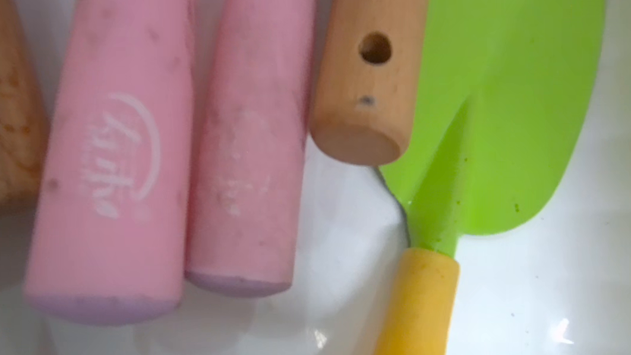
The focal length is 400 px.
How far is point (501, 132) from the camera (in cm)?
12.4
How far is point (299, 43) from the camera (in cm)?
8.7
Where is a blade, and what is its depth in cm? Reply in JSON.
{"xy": [517, 52], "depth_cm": 12.0}
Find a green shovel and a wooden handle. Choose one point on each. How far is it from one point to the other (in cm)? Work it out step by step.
Green shovel: at (460, 188), depth: about 11.9 cm
Wooden handle: at (374, 22), depth: about 8.3 cm
Offset across the image: about 4.2 cm
Depth offset = 11.9 - 8.3 = 3.6 cm
Total distance = sqrt(offset across the image^2 + depth offset^2) = sqrt(4.2^2 + 3.6^2) = 5.5 cm
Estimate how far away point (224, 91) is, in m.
0.084
